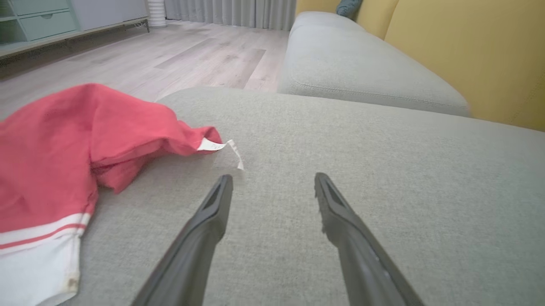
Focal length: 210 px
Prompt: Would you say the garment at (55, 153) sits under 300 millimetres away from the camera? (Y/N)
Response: Y

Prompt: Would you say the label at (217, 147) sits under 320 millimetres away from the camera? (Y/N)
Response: Y

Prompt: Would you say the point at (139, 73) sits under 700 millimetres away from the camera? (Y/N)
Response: N

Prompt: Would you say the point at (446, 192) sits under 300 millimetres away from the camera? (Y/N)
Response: Y

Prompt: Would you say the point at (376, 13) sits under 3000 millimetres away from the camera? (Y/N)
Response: Y

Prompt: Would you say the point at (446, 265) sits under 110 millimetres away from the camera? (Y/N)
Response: N

